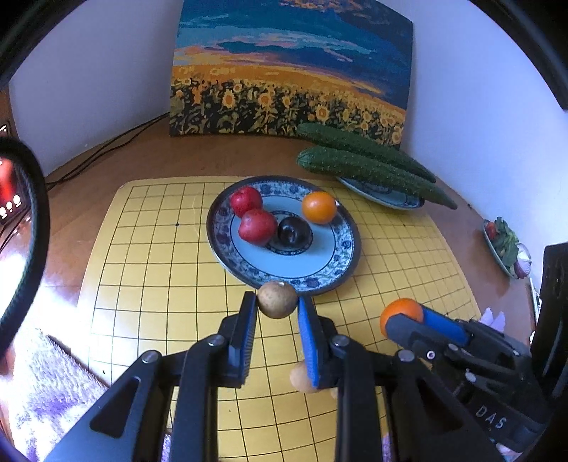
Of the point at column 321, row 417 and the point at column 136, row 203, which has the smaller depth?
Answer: point at column 321, row 417
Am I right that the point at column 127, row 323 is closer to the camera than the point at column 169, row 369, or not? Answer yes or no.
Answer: No.
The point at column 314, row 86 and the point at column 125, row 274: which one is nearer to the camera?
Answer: point at column 125, row 274
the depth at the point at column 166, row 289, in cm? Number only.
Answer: 15.7
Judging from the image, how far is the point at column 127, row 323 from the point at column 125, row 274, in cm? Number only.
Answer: 4.4
